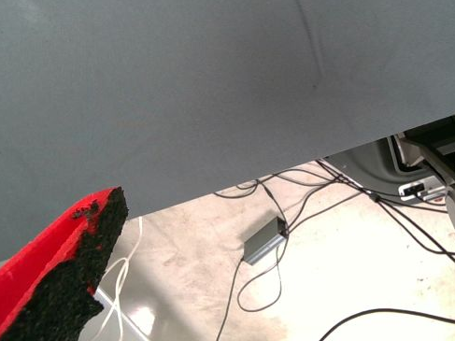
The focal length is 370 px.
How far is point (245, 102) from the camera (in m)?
0.285
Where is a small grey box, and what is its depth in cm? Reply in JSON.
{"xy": [264, 241], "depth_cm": 150.8}
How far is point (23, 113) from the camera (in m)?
0.279
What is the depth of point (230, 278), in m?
1.714
